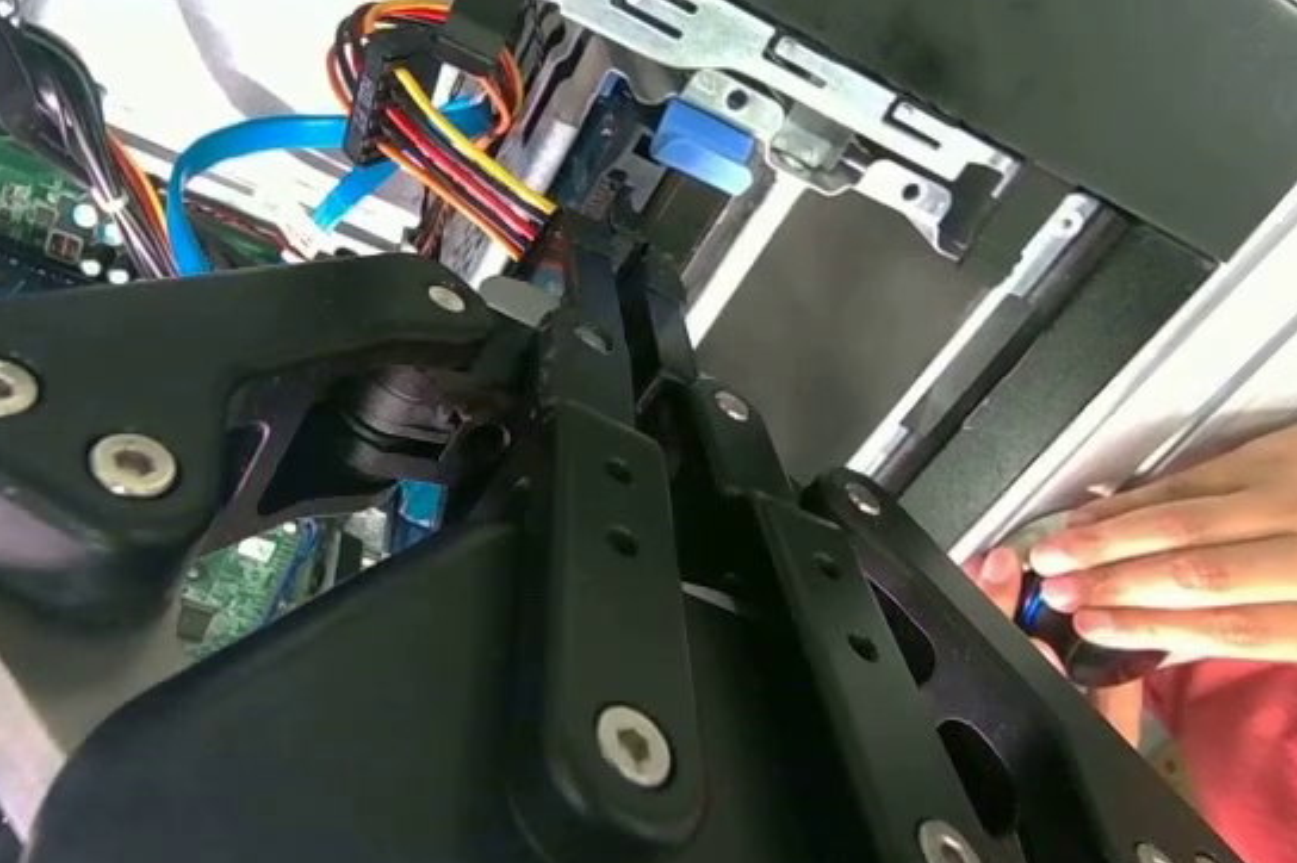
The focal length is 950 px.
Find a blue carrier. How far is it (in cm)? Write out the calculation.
Position in the image: (699, 151)
Edges: (654, 124), (750, 172)
Size in pixels = √((750 - 654)² + (172 - 124)²) = 107 px
True size ≈ 1.8 cm
Distance = focal length · true size / size in pixels = 950 · 1.8 / 107 = 16.0 cm
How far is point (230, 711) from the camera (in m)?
0.06
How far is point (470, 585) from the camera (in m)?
0.08
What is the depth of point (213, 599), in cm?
40.6
